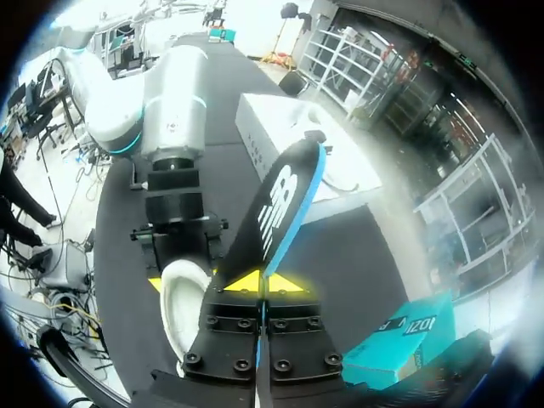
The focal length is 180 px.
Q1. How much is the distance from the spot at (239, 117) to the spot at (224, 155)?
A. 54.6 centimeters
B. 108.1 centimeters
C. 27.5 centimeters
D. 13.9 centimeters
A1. D

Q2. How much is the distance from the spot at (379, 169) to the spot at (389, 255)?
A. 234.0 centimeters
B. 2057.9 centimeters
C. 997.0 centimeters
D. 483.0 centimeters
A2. A

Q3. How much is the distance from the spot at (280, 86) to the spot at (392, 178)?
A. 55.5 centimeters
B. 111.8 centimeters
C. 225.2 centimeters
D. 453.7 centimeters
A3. C

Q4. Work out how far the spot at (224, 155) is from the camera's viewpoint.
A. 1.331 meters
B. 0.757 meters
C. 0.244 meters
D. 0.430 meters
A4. D

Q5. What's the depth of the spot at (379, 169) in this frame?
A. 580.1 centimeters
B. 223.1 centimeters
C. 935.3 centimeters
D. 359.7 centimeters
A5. B

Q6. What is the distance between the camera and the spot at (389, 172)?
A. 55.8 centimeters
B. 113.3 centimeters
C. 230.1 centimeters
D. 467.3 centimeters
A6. C

